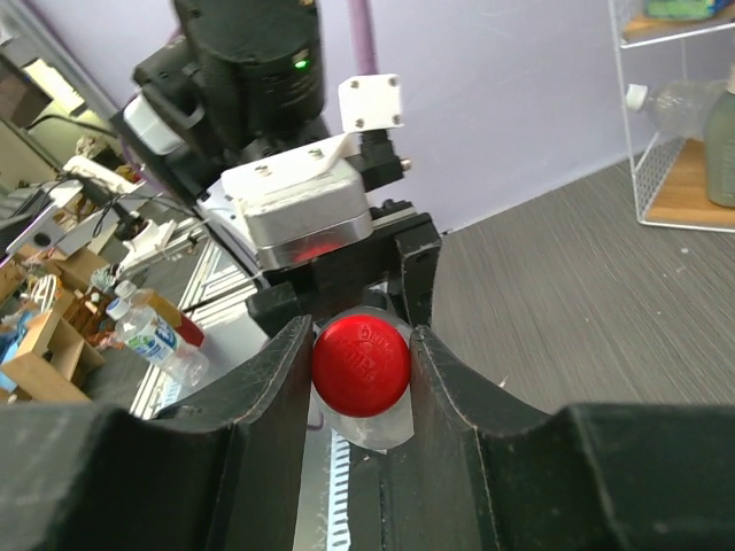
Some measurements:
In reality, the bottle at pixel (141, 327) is 0.064 metres wide.
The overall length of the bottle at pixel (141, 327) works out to 0.201 metres.
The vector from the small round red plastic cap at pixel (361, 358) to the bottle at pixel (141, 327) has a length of 0.699 metres.
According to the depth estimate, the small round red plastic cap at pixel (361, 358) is 0.134 metres from the camera.
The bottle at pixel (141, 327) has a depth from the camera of 0.726 metres.
